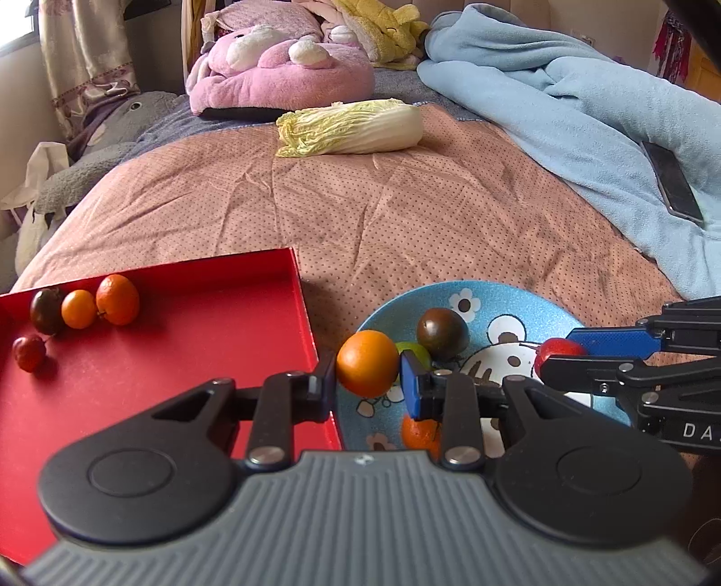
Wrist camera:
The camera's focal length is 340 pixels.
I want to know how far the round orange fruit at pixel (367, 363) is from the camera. 139mm
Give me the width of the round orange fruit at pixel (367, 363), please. 28mm
